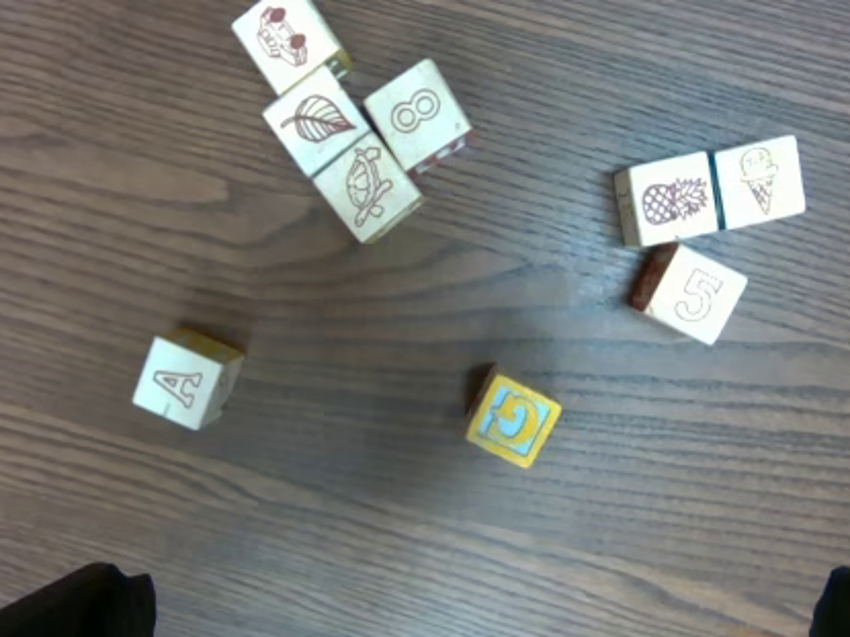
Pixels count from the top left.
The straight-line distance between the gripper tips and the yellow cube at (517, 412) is 17 cm.
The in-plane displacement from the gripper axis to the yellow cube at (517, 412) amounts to 2 cm to the right and 6 cm down.
